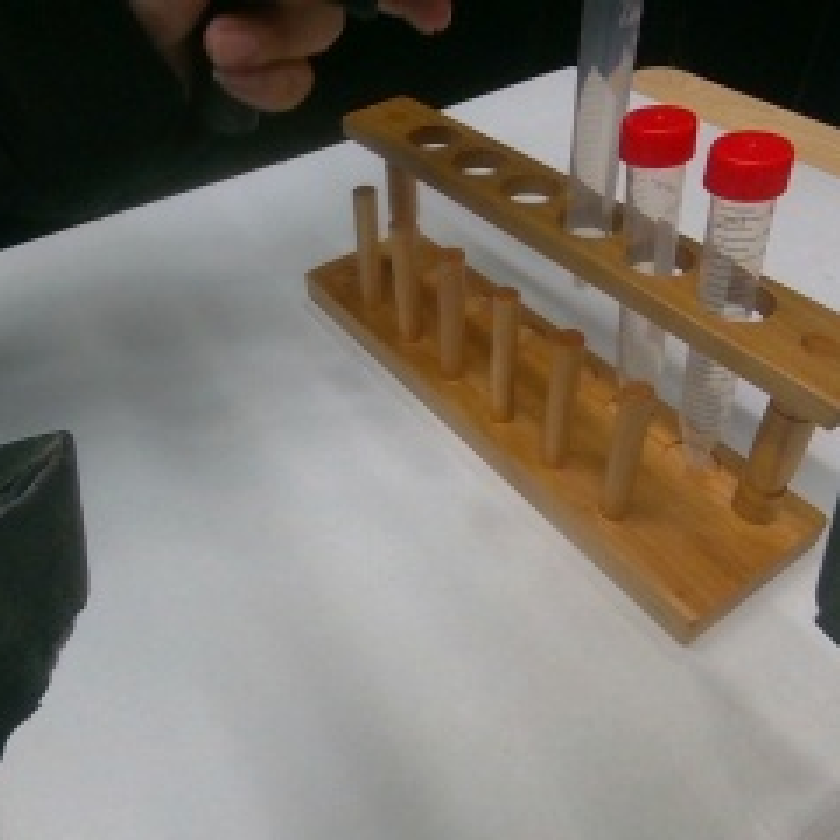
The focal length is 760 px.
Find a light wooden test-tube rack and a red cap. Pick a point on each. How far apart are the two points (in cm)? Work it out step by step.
Light wooden test-tube rack: at (691, 533), depth ~ 25.2 cm
Red cap: at (747, 169), depth ~ 19.4 cm
Difference across the image ~ 10.3 cm
Depth difference = 25.2 - 19.4 = 5.8 cm
Straight-line distance = sqrt(difference across the image**2 + depth difference**2) = sqrt(10.3**2 + 5.8**2) = 11.8 cm
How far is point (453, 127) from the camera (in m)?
0.323
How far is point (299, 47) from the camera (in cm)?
24.1
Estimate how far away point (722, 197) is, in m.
0.203
